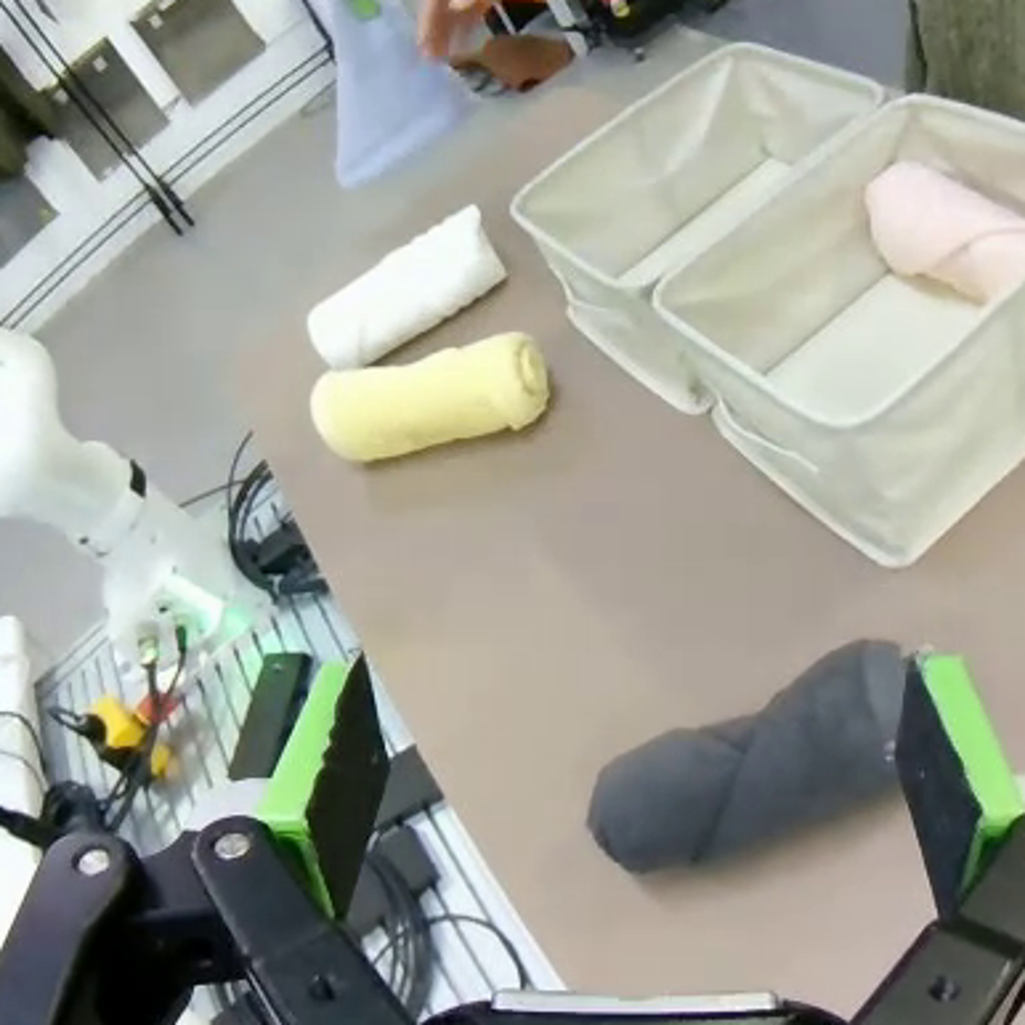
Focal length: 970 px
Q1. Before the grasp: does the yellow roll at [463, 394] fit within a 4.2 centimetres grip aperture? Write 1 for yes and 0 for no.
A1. 0

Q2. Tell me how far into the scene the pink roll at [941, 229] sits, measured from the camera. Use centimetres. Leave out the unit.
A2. 68.4

